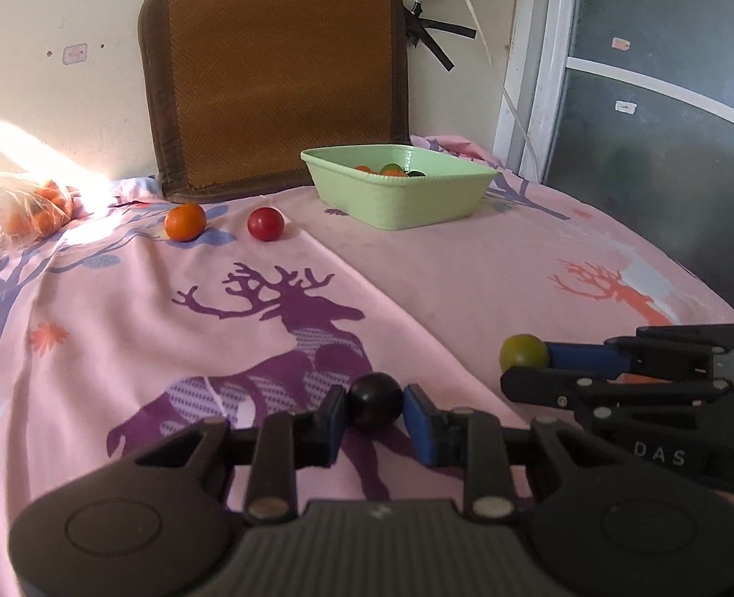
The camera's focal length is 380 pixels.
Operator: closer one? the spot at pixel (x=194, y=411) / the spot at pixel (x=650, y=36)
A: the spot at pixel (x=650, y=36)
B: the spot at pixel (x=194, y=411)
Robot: B
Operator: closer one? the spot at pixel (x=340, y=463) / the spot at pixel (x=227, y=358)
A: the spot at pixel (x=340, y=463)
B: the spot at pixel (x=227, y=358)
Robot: A
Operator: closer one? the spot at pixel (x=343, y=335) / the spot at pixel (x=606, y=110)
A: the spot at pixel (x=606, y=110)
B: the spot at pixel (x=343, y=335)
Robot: B
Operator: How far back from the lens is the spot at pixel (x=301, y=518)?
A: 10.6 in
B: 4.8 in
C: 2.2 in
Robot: C
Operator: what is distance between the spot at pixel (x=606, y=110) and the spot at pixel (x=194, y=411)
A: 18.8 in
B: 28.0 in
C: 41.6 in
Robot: B
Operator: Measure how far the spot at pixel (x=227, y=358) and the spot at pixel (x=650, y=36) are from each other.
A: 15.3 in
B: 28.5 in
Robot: B
